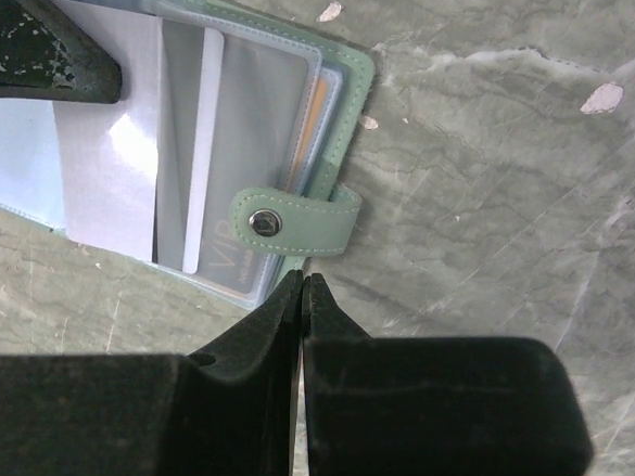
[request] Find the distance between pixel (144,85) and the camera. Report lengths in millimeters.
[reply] 132 millimeters
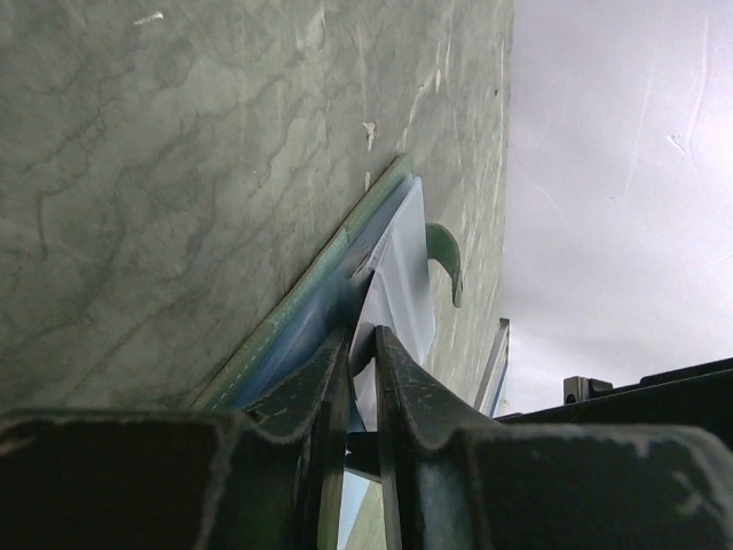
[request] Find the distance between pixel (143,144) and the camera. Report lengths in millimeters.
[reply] 78 millimeters
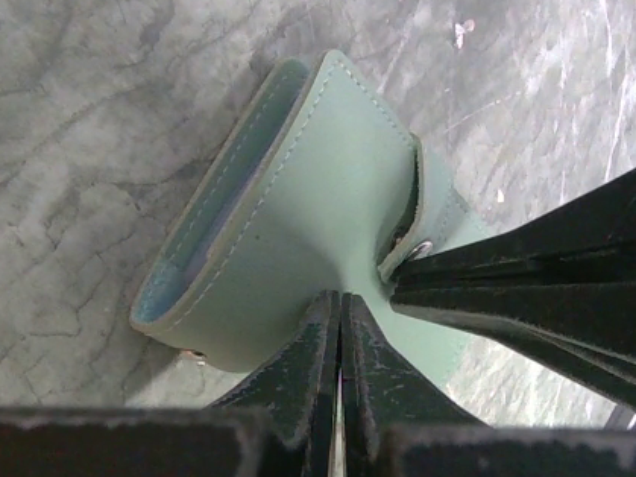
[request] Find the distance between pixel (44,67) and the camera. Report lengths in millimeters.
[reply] 114 millimeters
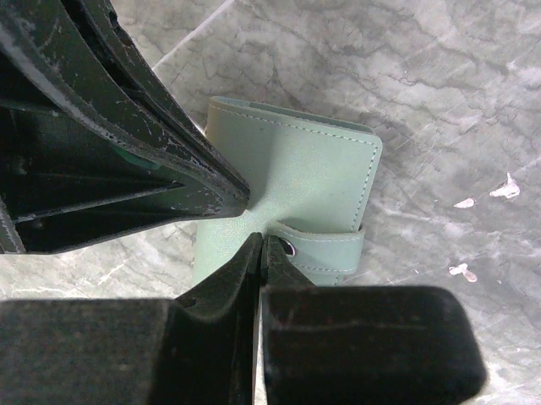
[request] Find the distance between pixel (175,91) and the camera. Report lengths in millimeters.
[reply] 162 millimeters
